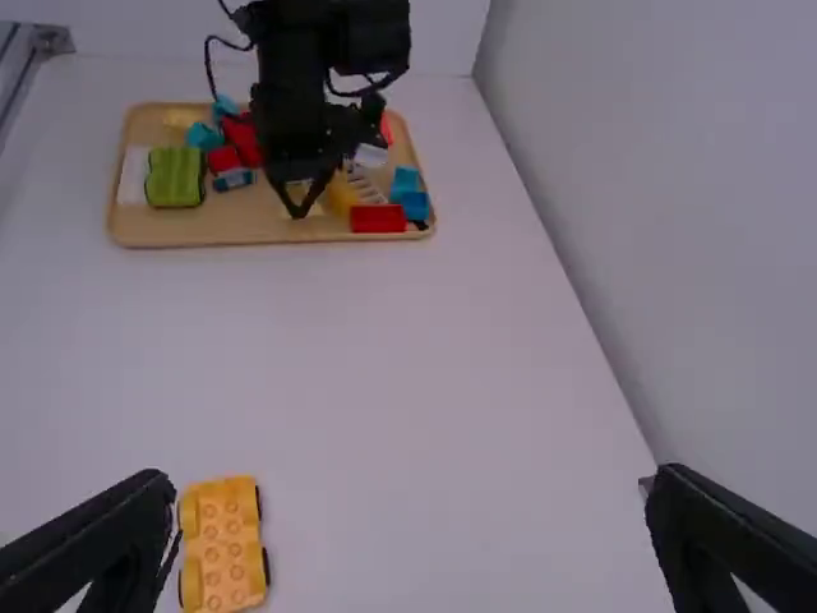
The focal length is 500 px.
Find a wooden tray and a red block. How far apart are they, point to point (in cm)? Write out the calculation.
Wooden tray: pixel (248, 216), depth ≈ 59.4 cm
Red block: pixel (381, 217), depth ≈ 60.4 cm
Difference across the image ≈ 15.7 cm
Depth difference = 60.4 − 59.4 = 1.0 cm
Distance = √(difference across the image² + depth difference²) = √(15.7² + 1.0²) = 15.7 cm
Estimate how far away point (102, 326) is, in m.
0.480
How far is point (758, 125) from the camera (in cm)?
40.2
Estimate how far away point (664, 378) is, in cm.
51.2
